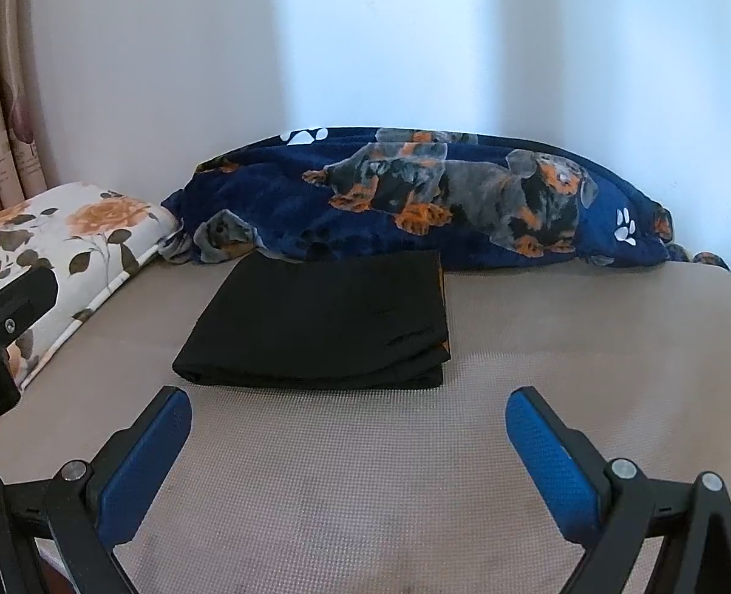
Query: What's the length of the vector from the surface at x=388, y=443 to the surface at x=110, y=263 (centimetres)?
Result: Somewhere around 57.2 cm.
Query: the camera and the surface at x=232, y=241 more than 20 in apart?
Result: Yes.
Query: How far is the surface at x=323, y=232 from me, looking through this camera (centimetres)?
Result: The surface at x=323, y=232 sits about 59.5 cm away.
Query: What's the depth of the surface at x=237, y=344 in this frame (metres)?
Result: Somewhere near 0.415 m.
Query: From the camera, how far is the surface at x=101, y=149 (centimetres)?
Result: 71.3 cm from the camera.
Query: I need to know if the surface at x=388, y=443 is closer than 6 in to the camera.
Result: No.
